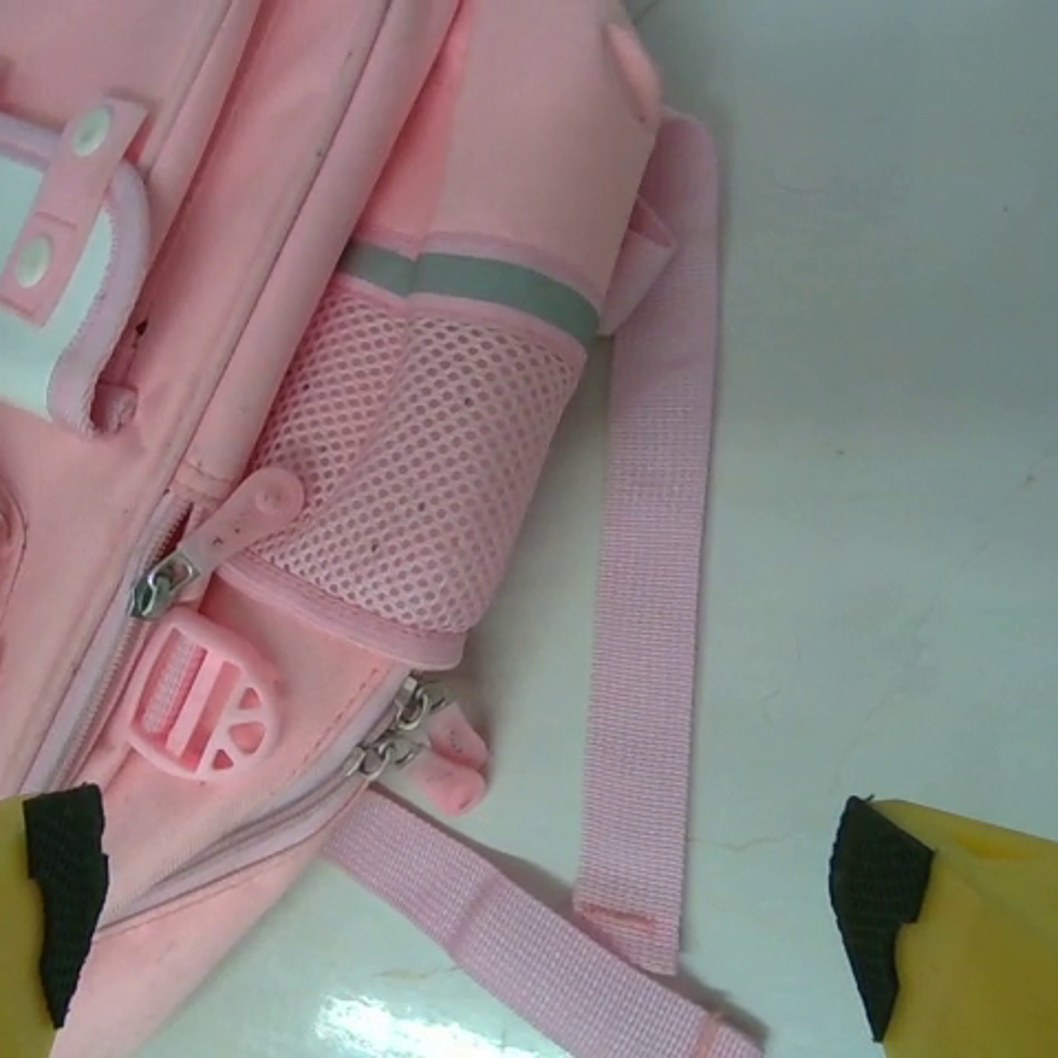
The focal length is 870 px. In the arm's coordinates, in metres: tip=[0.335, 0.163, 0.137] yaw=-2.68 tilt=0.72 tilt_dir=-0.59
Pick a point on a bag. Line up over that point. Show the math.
Bag: at (179, 320)
Spot straight below the gripper: (674, 739)
Error right in the picture ≈ -0.099 m
Error up in the picture ≈ 0.096 m
Picture right, in the arm's axes = (cos(yaw), sin(yaw)) = (cos(-2.68), sin(-2.68)) = (-0.895, -0.445)
Picture up, in the arm's axes = (-sin(yaw), cos(yaw)) = (0.445, -0.895)
Move = error right * picture right + error up * picture up = -0.099 * (-0.895, -0.445) + 0.096 * (0.445, -0.895) = (0.131, -0.042) m
New position = tip + move = (0.335, 0.163) + (0.131, -0.042) = (0.466, 0.121) m
Distance to move = sqrt(0.131^2 + (-0.042)^2) = 0.138 m
Already lined up (within 0.02 m)? 0.138 >= 0.02, so no
